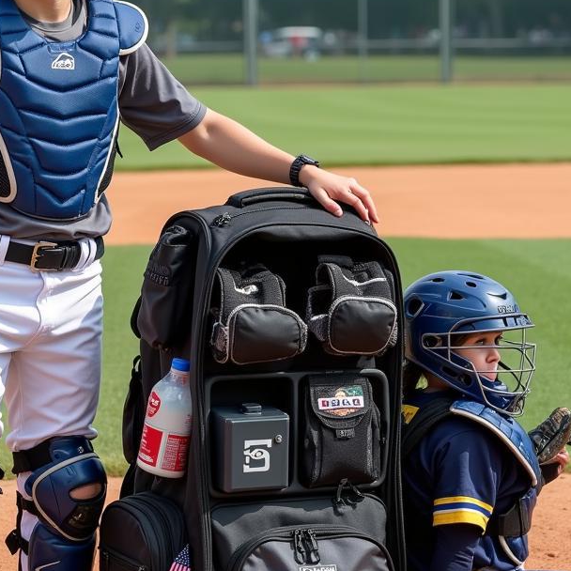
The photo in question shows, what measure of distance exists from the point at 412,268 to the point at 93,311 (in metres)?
13.2

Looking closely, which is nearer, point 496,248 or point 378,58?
point 496,248

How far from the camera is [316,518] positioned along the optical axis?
21.6 ft

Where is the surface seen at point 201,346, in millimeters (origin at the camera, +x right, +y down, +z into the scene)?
(-186, 134, 6341)

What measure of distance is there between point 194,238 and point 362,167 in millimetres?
27023

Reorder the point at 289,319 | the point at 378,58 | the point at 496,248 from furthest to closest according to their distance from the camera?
the point at 378,58 → the point at 496,248 → the point at 289,319

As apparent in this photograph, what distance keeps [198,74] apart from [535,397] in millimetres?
51906

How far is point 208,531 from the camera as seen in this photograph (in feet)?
21.1

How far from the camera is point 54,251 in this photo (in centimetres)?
666

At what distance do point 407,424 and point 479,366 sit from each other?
227 millimetres

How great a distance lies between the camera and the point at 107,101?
22.3 feet

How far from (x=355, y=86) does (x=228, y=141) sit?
5912cm

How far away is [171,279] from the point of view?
253 inches

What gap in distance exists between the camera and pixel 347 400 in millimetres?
6529

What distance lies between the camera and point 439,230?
80.0 ft

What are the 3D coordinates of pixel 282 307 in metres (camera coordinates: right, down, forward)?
(-0.01, 0.05, 6.35)

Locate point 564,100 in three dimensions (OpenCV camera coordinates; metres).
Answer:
(5.40, -3.59, 55.72)

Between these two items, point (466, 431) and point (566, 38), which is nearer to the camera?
point (466, 431)

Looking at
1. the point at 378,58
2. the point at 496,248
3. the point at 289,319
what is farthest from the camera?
the point at 378,58

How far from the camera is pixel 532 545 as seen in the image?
9484 millimetres

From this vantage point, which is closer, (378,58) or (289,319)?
(289,319)

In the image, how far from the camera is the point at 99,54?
6769mm

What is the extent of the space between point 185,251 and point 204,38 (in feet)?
193
